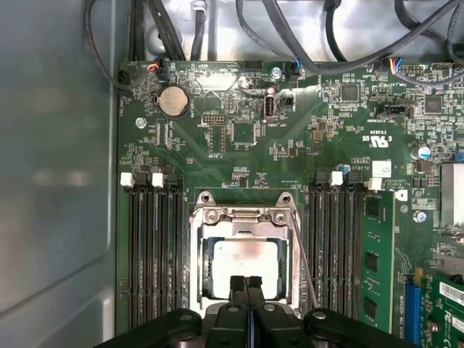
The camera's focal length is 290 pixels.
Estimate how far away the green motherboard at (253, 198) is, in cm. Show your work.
Real size: about 22.4 cm
Edges: (118, 196), (440, 201)
Size in pixels = sqrt((440 - 118)^2 + (201 - 196)^2) = 322 px
Distance = focal length * real size / size in pixels = 290 * 22.4 / 322 = 20.2 cm
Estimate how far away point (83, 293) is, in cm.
16.3
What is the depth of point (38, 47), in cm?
12.3
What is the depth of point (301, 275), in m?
0.20
